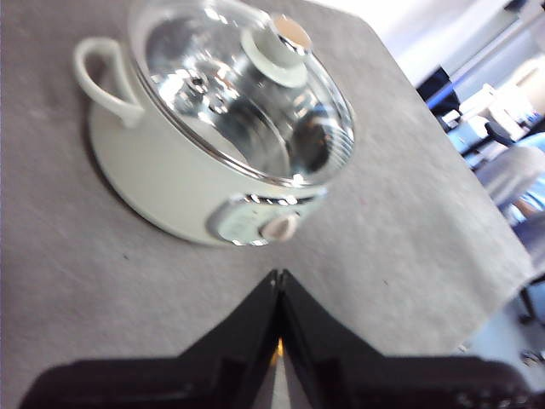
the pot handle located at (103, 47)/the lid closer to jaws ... The pot handle
